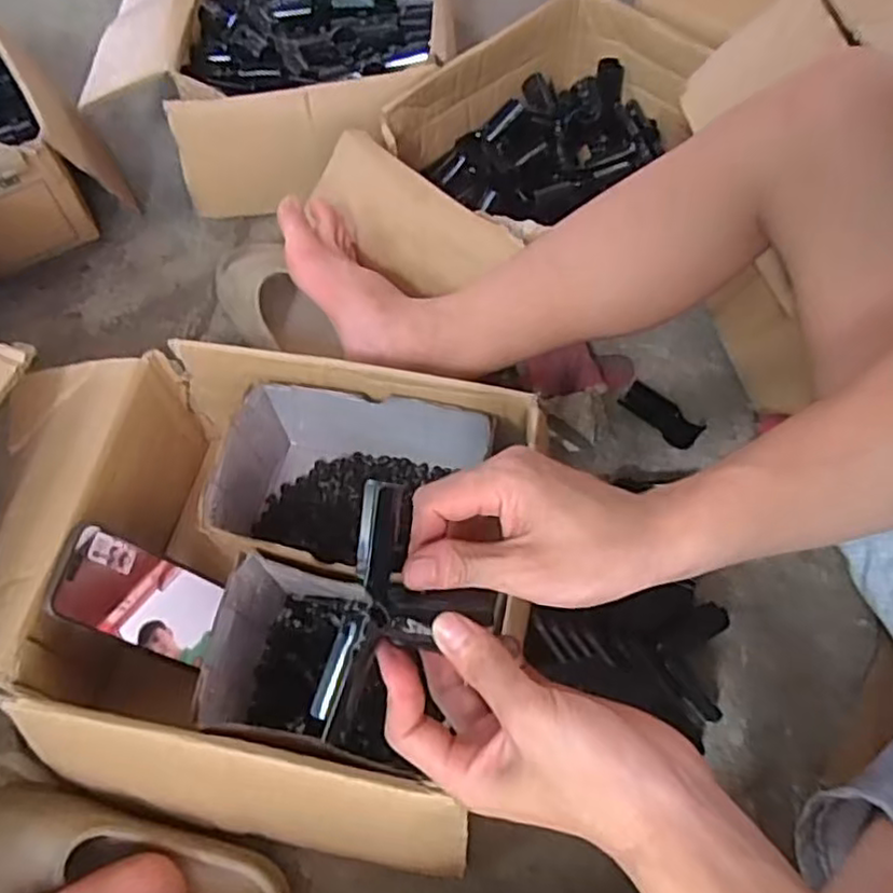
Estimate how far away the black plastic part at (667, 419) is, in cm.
70.3
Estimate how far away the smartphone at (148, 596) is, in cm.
54.2
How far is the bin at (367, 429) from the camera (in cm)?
60.2
